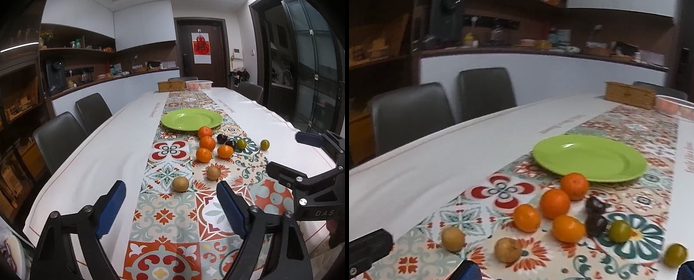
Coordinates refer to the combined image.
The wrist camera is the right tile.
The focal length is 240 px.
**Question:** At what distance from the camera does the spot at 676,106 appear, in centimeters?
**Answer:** Approx. 92.1 centimeters.

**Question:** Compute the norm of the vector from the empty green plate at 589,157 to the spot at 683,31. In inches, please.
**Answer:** Approx. 91.6 inches.

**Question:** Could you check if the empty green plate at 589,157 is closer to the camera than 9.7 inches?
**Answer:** Nope.

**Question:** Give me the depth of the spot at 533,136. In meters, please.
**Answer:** Approx. 0.590 meters.

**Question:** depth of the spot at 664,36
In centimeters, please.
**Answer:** Approx. 185.6 centimeters.

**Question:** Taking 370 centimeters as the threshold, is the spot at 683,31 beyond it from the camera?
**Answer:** Nope.

